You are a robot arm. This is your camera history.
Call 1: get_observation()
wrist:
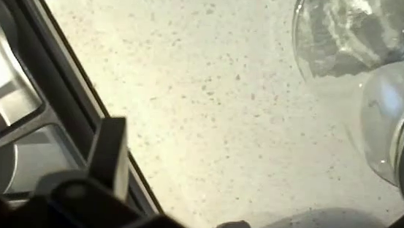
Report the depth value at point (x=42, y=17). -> 0.326 metres.
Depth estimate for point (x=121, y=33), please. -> 0.351 metres.
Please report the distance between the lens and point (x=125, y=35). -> 0.352 metres.
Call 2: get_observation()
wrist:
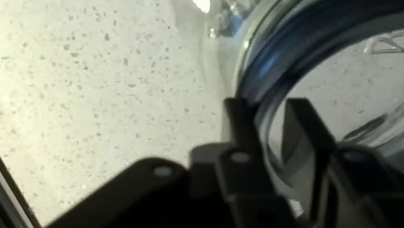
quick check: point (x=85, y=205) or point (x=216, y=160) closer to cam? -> Point (x=85, y=205).
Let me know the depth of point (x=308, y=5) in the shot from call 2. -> 0.166 metres.
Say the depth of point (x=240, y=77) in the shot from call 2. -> 0.183 metres.
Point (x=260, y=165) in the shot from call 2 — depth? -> 0.129 metres.
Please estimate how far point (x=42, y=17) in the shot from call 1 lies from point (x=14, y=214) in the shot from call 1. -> 0.236 metres.
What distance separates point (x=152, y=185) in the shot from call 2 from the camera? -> 0.115 metres.
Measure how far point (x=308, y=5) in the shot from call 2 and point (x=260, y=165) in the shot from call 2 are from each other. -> 0.062 metres.
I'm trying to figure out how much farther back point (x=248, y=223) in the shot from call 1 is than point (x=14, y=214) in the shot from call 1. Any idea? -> 0.339 metres.
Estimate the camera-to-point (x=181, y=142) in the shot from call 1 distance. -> 0.401 metres.
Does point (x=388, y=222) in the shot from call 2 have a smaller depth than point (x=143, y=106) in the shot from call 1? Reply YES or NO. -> YES.
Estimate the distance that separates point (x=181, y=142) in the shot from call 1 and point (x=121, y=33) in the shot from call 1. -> 0.098 metres.
